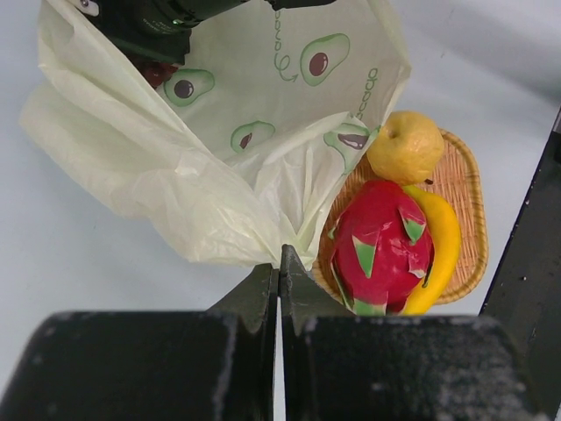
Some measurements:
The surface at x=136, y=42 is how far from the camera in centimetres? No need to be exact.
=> Somewhere near 27 centimetres.
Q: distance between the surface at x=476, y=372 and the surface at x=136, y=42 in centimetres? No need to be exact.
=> approx 31 centimetres
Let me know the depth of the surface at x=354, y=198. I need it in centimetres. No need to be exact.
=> The depth is 35 centimetres.
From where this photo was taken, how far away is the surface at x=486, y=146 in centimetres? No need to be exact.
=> It's about 42 centimetres away.
